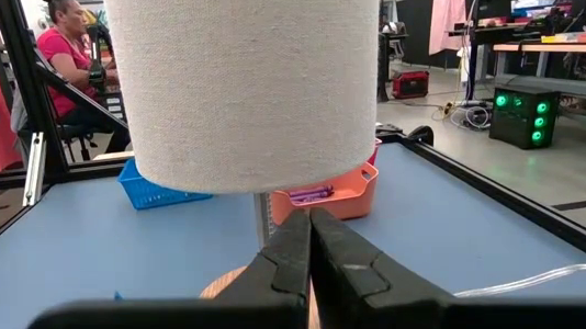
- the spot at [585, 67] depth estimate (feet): 10.2
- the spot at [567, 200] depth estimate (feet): 7.3
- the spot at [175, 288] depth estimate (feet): 1.2
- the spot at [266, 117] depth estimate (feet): 0.5
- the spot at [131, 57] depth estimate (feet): 0.5
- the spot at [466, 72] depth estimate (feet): 12.3
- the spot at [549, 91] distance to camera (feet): 9.8
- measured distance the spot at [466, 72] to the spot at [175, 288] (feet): 13.2
